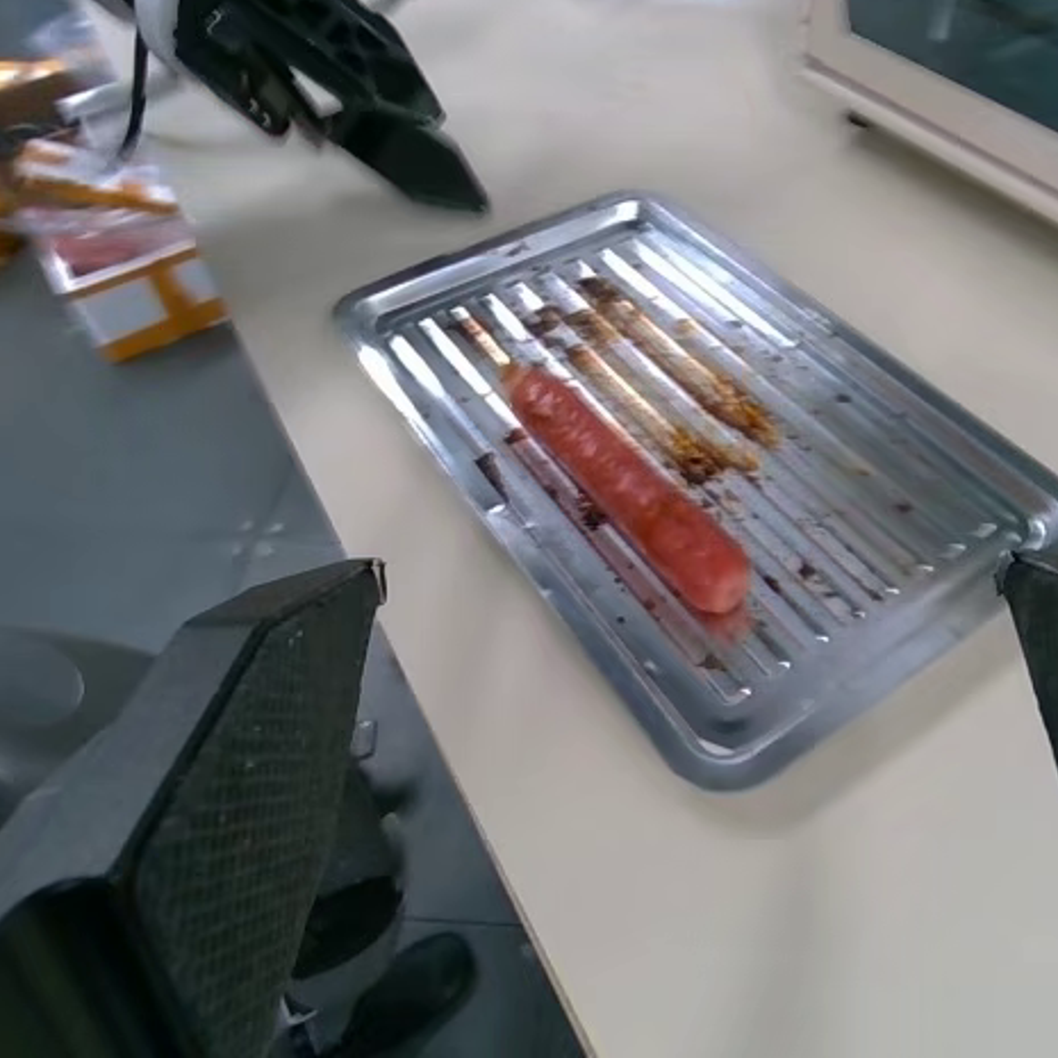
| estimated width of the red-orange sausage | 0.020 m |
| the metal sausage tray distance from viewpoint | 0.273 m |
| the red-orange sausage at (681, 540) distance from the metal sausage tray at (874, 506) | 0.066 m |
